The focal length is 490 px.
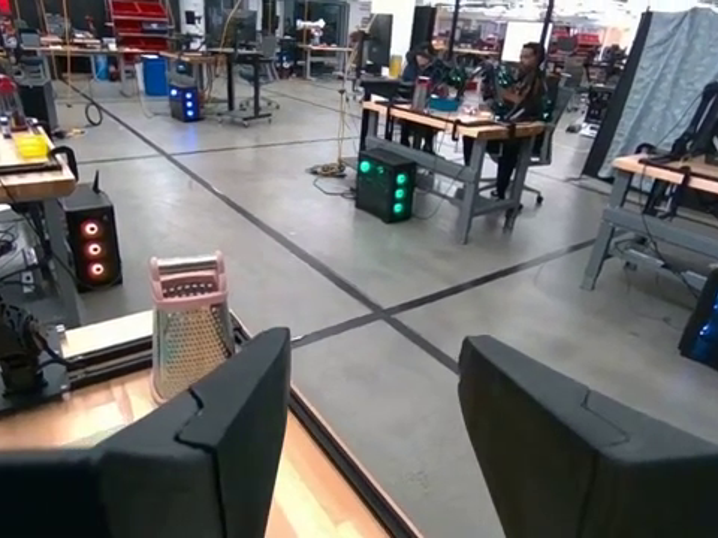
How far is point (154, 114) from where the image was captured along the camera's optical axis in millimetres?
6450

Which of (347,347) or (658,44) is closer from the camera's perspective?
(347,347)

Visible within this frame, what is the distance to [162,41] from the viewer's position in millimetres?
6251

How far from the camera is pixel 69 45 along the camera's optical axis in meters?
5.824

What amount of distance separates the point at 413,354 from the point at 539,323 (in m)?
0.835

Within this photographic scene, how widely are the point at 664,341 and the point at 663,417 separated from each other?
2.209 ft

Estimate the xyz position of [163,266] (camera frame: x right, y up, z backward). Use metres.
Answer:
(-0.295, 0.004, -0.717)

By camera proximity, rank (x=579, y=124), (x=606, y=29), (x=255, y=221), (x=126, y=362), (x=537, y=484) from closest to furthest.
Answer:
(x=537, y=484), (x=126, y=362), (x=255, y=221), (x=606, y=29), (x=579, y=124)

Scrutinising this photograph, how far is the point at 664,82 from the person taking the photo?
4.750 metres

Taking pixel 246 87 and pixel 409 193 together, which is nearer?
pixel 409 193

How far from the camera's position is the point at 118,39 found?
6.105 meters

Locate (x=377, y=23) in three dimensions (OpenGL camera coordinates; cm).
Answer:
(14.5, 197.6, -389.2)

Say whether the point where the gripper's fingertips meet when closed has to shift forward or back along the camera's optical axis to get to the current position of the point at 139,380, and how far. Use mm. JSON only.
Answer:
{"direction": "forward", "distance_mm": 716}

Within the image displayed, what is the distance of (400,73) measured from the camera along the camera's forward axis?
3813mm

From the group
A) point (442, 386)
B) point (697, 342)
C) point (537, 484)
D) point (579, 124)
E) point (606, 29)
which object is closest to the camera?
point (537, 484)

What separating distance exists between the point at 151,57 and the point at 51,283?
5.395 meters

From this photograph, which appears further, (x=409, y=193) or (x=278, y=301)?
(x=409, y=193)

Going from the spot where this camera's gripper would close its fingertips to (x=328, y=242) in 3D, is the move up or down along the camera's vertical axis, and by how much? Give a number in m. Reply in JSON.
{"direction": "up", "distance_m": 0.204}

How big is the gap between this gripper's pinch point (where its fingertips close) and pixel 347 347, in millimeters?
2322

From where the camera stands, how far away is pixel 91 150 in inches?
191.24

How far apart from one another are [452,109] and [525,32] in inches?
90.22

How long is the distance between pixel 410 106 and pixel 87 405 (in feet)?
10.774

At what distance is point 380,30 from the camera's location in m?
3.903

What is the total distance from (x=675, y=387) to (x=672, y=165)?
46.51 inches

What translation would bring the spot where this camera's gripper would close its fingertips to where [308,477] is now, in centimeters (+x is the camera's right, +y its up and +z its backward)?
(-7.7, -27.9, -58.0)

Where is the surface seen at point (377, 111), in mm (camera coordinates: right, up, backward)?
(137, 1210, -3732)

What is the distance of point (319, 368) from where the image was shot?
2.242 m
